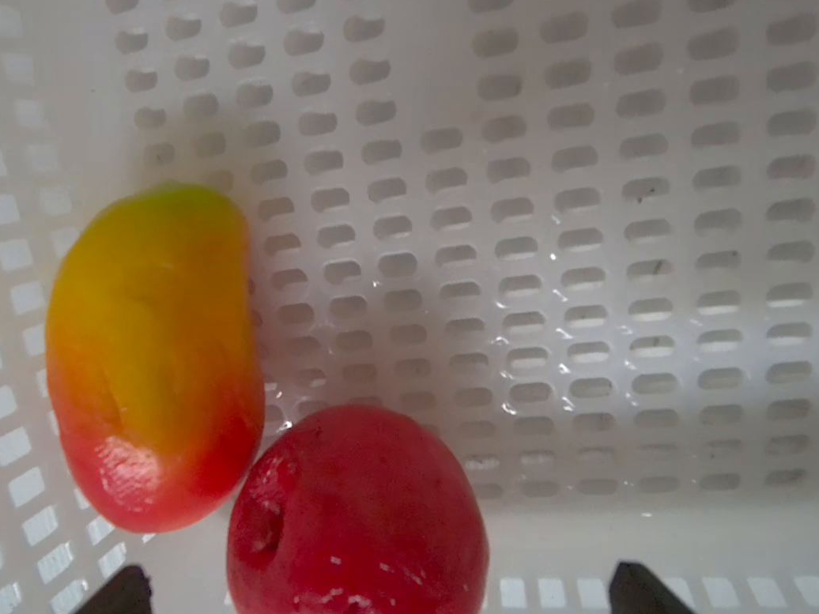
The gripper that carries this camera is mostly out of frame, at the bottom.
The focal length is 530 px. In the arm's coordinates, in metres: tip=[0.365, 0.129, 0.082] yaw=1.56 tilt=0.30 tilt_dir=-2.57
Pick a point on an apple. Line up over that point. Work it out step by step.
Apple: pixel (354, 555)
Where the gripper would land: (386, 543)
Error right in the picture ≈ -0.006 m
Error up in the picture ≈ -0.002 m
Picture right, in the arm's axes = (cos(yaw), sin(yaw)) = (cos(1.56), sin(1.56)) = (0.011, 1.000)
Picture up, in the arm's axes = (-sin(yaw), cos(yaw)) = (-1.000, 0.011)
Move = error right × picture right + error up × picture up = -0.006 × (0.011, 1.000) + (-0.002) × (-1.000, 0.011) = (0.002, -0.006) m
Goal = tip + move = (0.365, 0.129) + (0.002, -0.006) = (0.367, 0.123) m
Length of the move = √(0.002² + (-0.006)²) = 0.006 m
Already lined up (within 0.02 m)? 0.006 < 0.02, so yes
